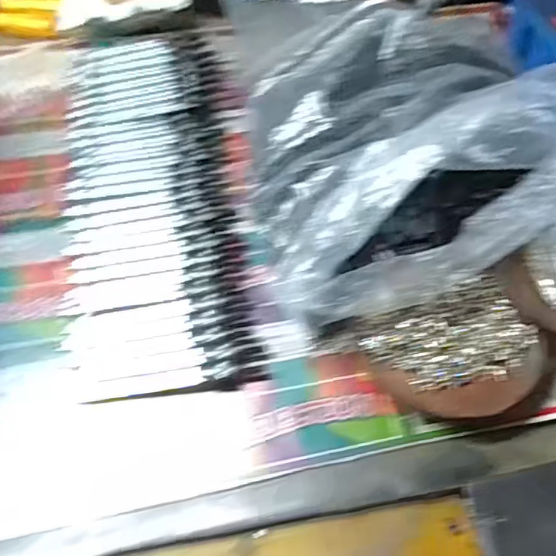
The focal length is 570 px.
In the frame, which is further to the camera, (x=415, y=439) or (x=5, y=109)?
(x=5, y=109)

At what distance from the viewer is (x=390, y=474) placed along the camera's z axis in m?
0.297

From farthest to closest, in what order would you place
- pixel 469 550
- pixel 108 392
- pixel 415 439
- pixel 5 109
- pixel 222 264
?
pixel 5 109, pixel 222 264, pixel 108 392, pixel 415 439, pixel 469 550

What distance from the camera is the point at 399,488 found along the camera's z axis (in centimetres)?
29.2

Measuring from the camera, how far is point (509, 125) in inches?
14.46

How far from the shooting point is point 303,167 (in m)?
0.398

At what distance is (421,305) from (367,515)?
13.6 centimetres

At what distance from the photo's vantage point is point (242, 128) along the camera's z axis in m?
0.504

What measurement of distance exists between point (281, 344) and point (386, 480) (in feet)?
0.362

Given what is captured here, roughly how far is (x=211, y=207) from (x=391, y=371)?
0.615 feet

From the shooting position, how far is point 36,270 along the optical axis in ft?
1.394

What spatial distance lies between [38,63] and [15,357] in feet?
1.011

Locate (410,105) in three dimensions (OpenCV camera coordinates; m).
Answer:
(0.096, -0.122, 0.409)

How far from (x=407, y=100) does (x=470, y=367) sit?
200mm

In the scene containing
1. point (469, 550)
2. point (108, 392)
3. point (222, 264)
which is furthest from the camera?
point (222, 264)

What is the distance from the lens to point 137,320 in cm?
37.5

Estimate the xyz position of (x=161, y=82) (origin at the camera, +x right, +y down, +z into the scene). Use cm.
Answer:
(-9.3, -16.2, 52.1)

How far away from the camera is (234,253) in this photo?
1.354 ft

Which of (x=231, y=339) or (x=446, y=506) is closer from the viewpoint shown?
(x=446, y=506)

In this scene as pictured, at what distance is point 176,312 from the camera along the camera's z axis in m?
0.376

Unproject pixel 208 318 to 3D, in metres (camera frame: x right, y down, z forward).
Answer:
(-0.042, 0.027, 0.373)

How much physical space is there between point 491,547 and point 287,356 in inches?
6.42

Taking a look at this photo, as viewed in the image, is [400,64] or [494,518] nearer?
[494,518]
